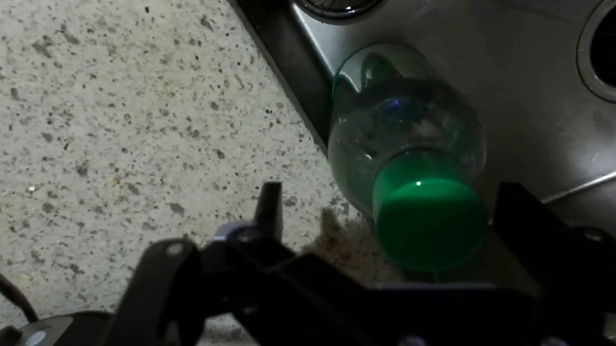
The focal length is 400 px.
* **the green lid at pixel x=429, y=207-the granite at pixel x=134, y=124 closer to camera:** the green lid
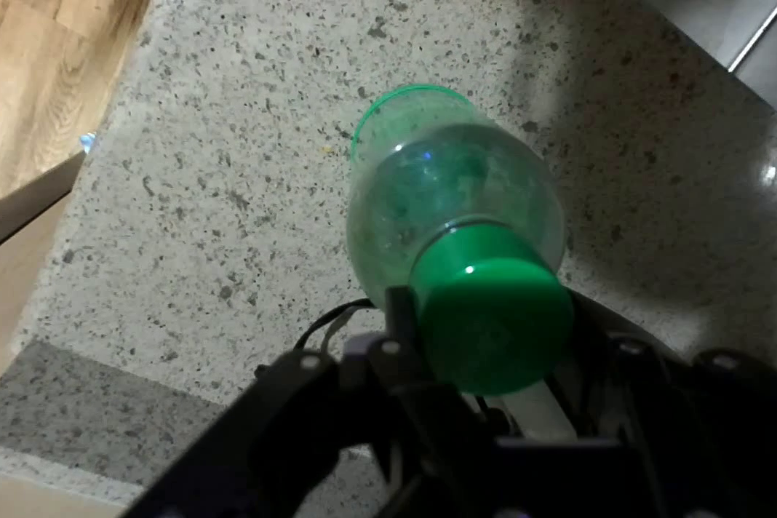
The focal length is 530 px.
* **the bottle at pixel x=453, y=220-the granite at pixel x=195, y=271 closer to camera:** the bottle
